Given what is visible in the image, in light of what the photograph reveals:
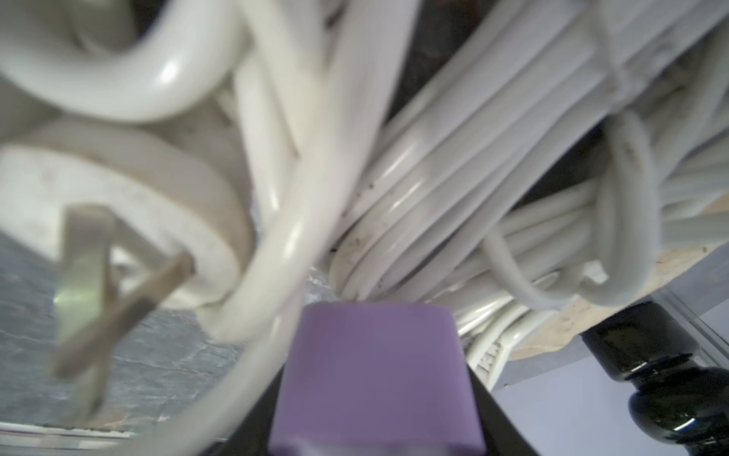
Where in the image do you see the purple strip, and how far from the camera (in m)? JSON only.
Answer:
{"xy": [374, 355], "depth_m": 0.065}

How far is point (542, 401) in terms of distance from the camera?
0.473m

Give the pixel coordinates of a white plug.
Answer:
[130, 220]

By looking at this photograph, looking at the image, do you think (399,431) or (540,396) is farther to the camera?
(540,396)

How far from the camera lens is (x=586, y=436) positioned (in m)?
0.433

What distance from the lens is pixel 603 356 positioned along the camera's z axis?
30.3 cm

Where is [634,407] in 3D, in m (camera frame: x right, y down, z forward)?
(0.294, 0.188, 0.279)

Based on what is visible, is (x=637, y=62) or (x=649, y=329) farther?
(x=649, y=329)

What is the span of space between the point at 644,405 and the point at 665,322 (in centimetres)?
8.5

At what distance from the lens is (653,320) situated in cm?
27.7

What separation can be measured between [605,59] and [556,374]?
1.988 feet

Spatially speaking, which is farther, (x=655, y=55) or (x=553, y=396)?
(x=553, y=396)

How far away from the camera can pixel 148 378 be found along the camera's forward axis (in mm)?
149

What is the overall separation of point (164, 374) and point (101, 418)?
0.071 meters

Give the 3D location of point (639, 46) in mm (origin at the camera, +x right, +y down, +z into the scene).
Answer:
(53, -32, 49)

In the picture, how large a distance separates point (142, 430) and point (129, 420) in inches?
1.17

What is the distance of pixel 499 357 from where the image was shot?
0.146 meters

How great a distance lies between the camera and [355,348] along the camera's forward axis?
0.067m

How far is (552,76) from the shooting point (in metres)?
0.050
